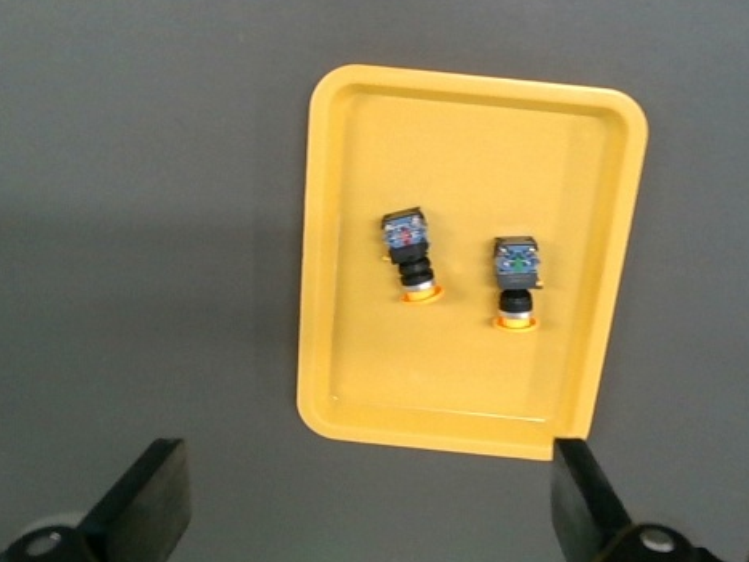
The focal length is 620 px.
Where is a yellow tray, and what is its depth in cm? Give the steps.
Location: (499, 158)
Edges: (446, 450), (482, 78)
Size in the image = √((482 - 446)² + (450 - 78)²) = 374 px
Real size ≈ 33.5 cm
Depth = focal length · real size / size in the image = 620 · 33.5 / 374 = 55.5 cm
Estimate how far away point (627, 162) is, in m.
0.493
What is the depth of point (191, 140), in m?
0.530
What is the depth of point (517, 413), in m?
0.588
